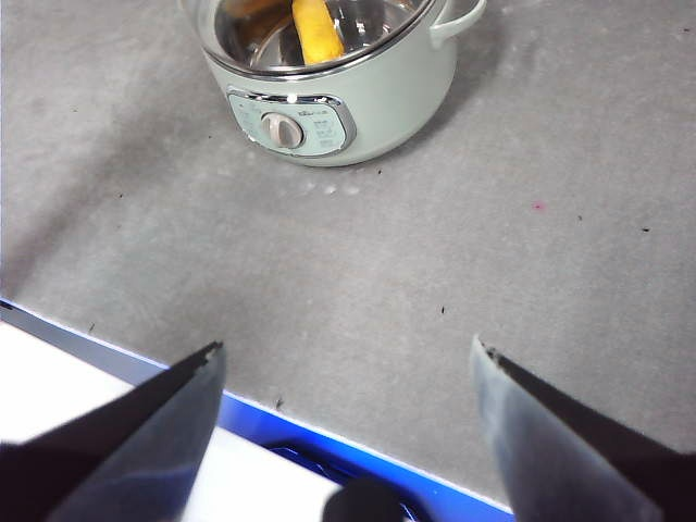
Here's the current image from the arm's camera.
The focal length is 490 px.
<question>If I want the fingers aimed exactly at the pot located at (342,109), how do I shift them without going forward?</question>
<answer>0.5 inches to the left, 1.6 inches up.</answer>
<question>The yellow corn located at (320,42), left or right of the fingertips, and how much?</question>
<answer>1.4 inches to the left.</answer>
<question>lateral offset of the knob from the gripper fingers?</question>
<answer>2.5 inches to the left.</answer>
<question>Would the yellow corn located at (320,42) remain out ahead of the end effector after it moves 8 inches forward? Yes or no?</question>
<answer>Yes.</answer>
